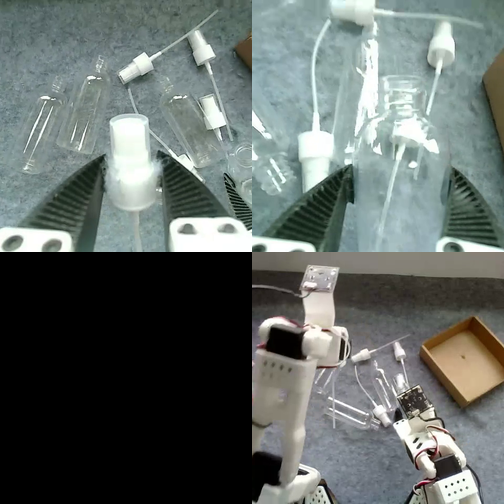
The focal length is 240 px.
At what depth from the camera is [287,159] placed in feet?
0.551

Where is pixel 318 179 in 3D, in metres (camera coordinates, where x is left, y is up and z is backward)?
(0.039, -0.035, -0.154)

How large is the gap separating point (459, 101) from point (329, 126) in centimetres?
11.6

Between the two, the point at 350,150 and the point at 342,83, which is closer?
the point at 350,150

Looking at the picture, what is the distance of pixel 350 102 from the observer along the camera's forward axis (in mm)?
194

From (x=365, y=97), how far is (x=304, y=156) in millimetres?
72

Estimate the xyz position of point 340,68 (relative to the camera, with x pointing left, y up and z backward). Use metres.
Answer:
(0.033, 0.049, -0.205)

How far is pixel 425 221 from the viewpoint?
109mm

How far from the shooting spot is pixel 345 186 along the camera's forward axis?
0.369 feet

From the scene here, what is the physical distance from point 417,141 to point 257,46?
17.0 centimetres

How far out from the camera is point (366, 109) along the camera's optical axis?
19.4 cm

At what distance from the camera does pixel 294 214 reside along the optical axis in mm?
87

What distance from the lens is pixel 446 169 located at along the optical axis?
0.110 m

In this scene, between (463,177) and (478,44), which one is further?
(478,44)

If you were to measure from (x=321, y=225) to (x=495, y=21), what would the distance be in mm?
275

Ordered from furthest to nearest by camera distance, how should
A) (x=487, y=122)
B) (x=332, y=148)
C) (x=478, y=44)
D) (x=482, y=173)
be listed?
(x=478, y=44), (x=487, y=122), (x=482, y=173), (x=332, y=148)

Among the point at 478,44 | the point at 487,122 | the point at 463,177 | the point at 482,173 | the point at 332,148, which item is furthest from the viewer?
the point at 478,44

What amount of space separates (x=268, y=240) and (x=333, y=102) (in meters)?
0.132

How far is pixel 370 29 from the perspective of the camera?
0.229 m

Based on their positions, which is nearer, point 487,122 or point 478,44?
point 487,122

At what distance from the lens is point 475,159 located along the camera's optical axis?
0.192 metres

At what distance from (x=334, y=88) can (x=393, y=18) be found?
10.3 cm

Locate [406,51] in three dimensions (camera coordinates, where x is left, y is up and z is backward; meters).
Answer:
(-0.027, 0.071, -0.226)
